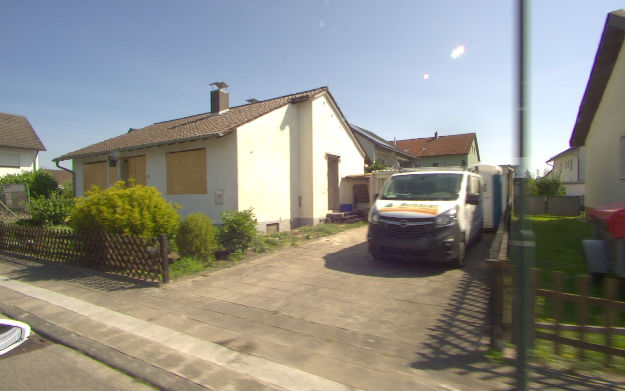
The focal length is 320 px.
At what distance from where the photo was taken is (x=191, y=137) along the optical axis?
1089 cm

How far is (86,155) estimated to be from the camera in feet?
48.0

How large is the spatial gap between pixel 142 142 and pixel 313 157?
23.1 ft

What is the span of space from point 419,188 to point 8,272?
927cm

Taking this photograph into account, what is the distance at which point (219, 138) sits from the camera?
10585 millimetres

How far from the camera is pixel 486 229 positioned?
430 inches

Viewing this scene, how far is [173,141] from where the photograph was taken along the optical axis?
11440 mm

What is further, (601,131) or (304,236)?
(601,131)

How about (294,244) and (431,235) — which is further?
(294,244)

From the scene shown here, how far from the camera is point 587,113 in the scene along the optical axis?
13.4 m

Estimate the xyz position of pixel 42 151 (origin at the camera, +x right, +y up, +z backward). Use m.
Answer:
(-29.52, 5.26, -34.84)

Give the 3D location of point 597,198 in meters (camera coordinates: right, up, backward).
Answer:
(11.84, 0.10, -13.28)

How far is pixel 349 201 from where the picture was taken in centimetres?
1687

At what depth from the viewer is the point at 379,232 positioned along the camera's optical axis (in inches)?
250

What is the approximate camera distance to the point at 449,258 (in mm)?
5703

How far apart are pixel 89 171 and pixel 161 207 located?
491 inches

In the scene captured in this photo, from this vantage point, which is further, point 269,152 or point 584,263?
point 269,152

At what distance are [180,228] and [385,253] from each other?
4.32 m

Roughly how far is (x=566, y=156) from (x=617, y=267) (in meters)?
46.7

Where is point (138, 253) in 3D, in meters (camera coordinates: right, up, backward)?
(-3.50, -1.00, -6.42)

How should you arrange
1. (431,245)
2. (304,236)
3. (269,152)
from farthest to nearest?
(269,152) > (304,236) > (431,245)

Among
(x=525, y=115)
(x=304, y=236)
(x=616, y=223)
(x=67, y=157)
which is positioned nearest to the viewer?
(x=525, y=115)

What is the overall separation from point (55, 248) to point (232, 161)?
5509 mm
